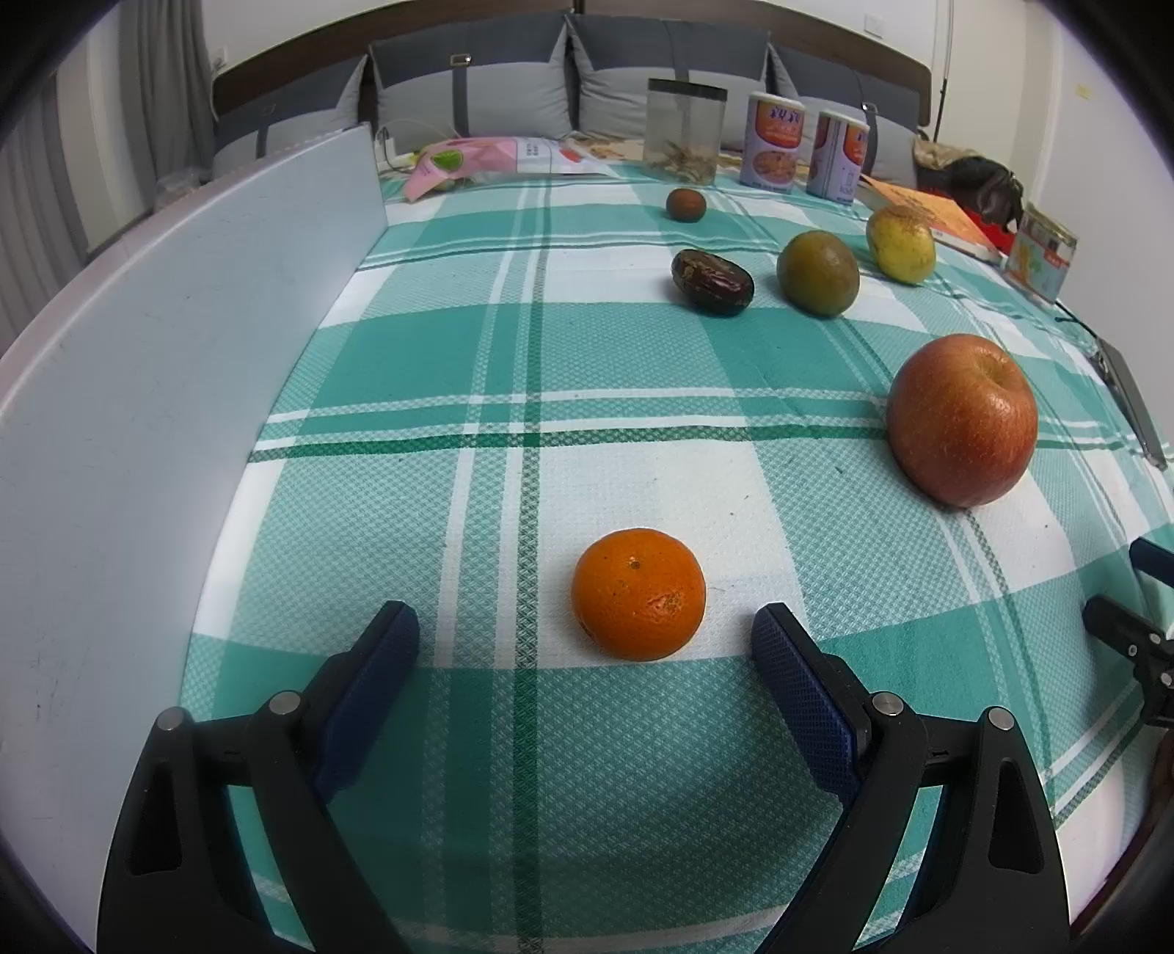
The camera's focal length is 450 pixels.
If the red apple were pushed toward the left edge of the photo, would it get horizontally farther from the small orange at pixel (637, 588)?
no
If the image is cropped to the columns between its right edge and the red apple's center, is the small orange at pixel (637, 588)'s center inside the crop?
no
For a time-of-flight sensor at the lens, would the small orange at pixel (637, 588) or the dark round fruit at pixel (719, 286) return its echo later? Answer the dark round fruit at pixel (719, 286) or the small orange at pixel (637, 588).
the dark round fruit
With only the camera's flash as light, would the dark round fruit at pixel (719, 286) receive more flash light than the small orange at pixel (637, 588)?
no
